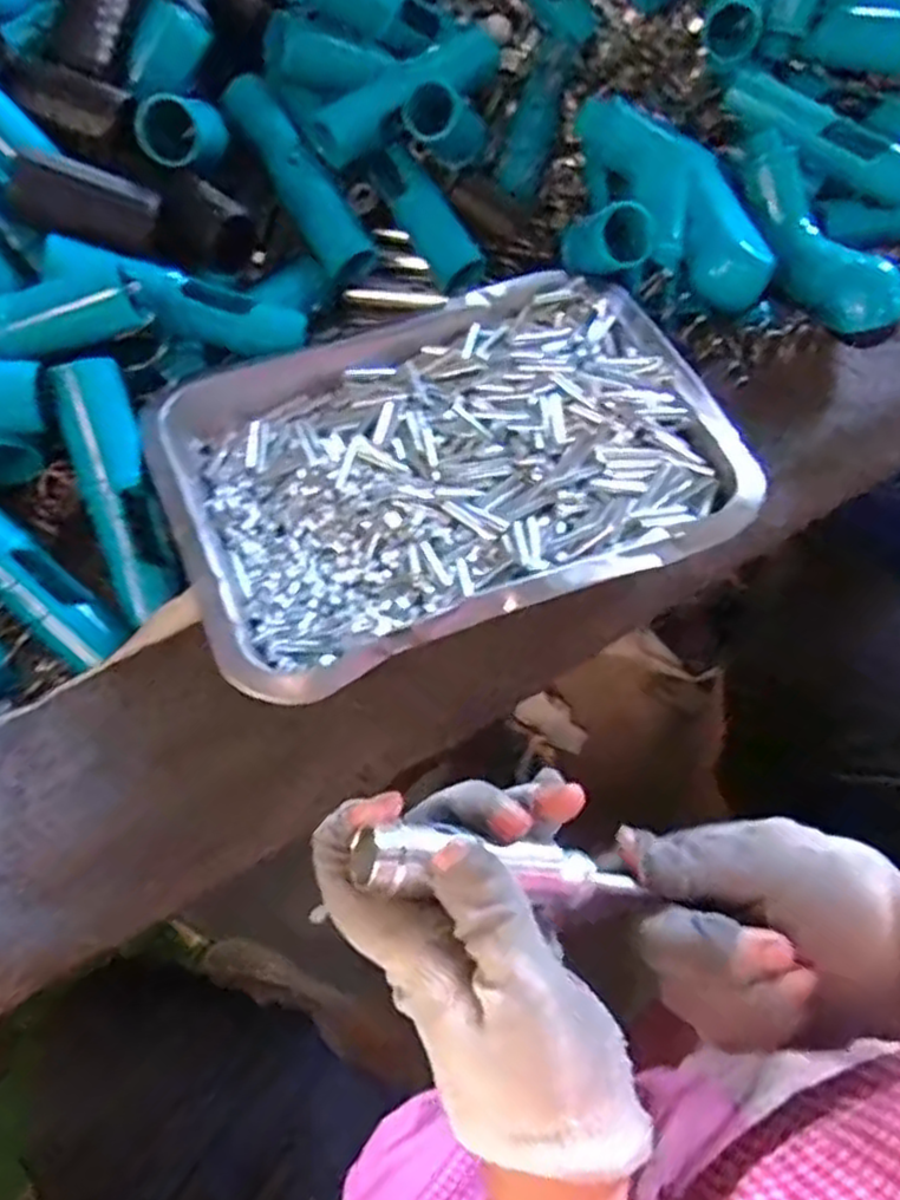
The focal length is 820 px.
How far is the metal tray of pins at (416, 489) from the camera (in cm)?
38.6
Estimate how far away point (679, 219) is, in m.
0.430
